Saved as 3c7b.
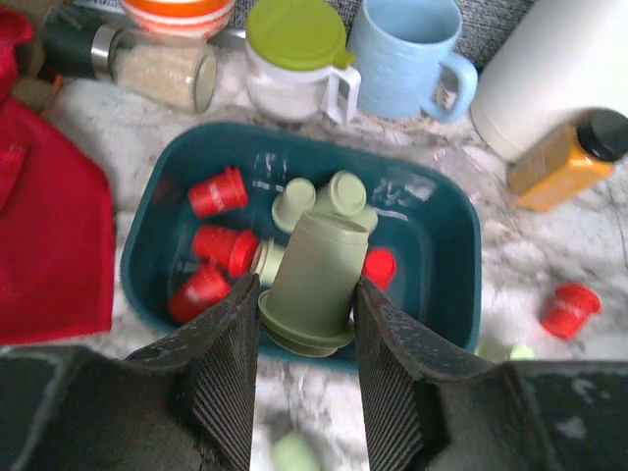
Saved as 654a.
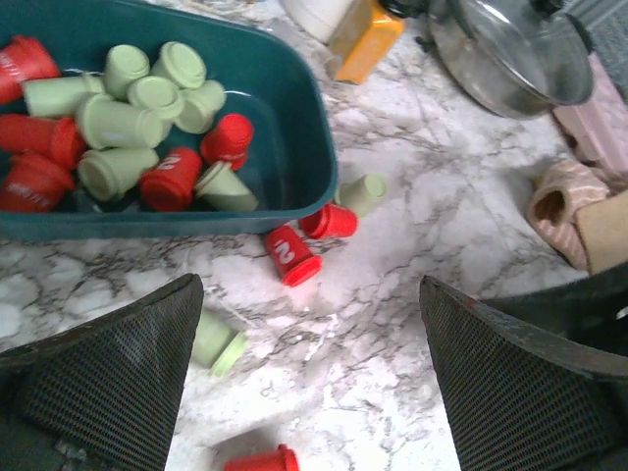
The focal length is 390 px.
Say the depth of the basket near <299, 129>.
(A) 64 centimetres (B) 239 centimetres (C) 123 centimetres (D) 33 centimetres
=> D
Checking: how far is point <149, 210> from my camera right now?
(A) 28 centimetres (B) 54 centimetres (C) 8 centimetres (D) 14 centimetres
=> A
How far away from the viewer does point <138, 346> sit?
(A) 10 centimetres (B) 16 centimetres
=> A
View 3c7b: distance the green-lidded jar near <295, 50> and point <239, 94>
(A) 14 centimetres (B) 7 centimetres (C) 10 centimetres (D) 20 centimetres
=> C
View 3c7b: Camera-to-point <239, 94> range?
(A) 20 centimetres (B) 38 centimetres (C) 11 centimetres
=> B
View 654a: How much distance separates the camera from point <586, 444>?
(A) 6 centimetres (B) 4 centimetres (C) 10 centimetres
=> A
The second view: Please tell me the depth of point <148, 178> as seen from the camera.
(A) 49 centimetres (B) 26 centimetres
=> B
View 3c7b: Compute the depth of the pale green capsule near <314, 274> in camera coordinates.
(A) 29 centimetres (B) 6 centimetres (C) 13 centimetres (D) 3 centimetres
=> C
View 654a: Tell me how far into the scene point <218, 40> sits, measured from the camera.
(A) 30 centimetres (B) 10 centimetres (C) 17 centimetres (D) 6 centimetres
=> A
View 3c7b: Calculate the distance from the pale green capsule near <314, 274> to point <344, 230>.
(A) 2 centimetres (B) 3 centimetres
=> A
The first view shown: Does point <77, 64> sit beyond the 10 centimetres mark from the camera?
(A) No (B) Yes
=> B
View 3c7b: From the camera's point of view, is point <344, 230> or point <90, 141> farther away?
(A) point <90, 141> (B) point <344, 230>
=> A
